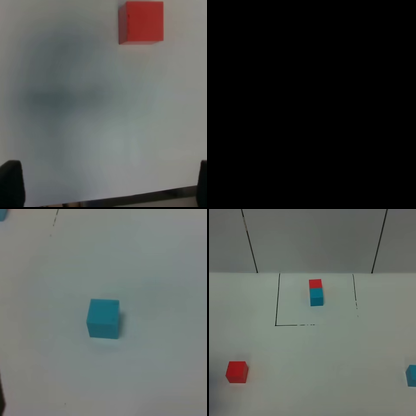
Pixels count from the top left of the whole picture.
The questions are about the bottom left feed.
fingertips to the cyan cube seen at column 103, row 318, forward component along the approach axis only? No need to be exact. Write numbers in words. twenty-five centimetres
